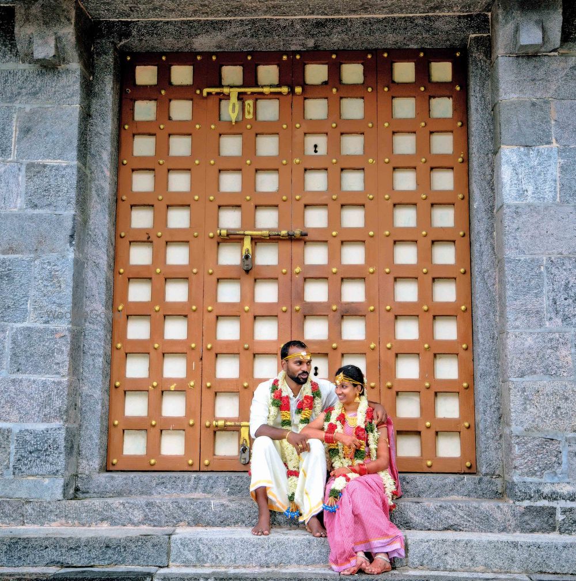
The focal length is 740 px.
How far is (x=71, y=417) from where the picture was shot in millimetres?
4848

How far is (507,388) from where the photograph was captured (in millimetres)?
4695

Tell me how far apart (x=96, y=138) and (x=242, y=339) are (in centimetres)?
177

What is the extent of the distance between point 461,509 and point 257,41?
138 inches

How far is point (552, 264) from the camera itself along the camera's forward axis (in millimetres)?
4742

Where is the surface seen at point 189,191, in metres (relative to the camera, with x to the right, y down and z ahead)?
(-0.71, -0.71, 5.37)

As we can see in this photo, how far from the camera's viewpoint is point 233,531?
4496mm

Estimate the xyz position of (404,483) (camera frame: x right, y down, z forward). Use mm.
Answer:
(748, 1246, 4797)

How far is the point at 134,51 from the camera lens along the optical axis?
5.54 m

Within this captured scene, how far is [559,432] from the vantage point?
180 inches

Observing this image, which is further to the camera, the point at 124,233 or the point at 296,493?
the point at 124,233

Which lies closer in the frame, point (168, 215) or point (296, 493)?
point (296, 493)

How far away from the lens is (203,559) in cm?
429

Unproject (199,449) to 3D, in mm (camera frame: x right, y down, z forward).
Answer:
(-602, 1085, 5066)

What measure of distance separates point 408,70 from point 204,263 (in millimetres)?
2068

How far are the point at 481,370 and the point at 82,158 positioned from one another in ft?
10.1

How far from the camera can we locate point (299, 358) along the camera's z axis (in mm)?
4672

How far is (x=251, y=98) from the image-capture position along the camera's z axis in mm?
5461

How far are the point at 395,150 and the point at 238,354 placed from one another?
1855mm

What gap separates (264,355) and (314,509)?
1222mm
